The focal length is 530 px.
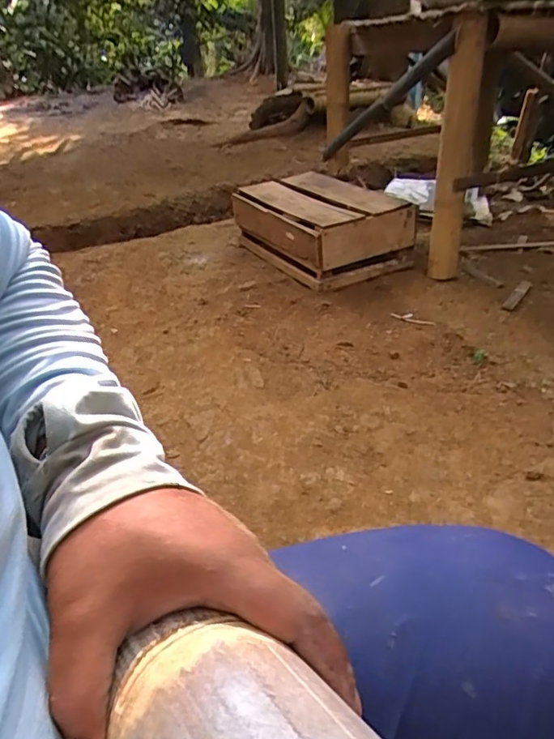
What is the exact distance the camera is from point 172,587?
218 mm

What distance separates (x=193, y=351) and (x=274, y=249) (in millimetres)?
544

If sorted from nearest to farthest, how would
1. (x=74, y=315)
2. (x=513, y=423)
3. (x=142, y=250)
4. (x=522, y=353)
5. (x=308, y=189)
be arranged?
(x=74, y=315), (x=513, y=423), (x=522, y=353), (x=308, y=189), (x=142, y=250)

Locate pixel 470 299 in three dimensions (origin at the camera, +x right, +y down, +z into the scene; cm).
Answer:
(53.2, -19.3, 146.1)

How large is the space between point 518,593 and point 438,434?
74.6 cm

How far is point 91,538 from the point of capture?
225 millimetres

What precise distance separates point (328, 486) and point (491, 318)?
2.381 feet

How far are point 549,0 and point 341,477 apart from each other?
4.088ft

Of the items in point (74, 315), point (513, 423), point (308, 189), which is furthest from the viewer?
point (308, 189)

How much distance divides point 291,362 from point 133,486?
106.3cm

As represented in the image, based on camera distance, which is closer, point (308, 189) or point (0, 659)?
point (0, 659)

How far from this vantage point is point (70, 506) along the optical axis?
0.236 m

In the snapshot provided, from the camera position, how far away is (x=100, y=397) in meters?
0.280

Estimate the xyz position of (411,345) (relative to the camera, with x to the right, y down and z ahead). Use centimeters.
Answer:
(33.4, -5.9, 131.6)

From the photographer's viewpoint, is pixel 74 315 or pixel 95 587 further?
pixel 74 315

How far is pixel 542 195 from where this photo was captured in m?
2.137

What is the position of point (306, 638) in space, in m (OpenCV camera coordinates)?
(0.012, 0.108, 0.213)

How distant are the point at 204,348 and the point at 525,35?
110.6 cm

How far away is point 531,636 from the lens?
0.275 m

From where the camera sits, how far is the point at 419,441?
1.011 meters

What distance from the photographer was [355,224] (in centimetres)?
154.0

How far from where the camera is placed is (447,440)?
100.4 centimetres

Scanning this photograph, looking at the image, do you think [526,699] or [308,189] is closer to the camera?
[526,699]
